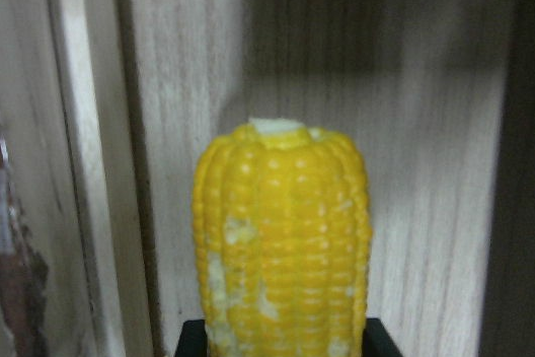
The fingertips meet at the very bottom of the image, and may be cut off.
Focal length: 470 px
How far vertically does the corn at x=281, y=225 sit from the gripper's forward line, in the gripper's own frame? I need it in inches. 1.9 up
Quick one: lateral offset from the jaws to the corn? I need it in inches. 0.1 to the left
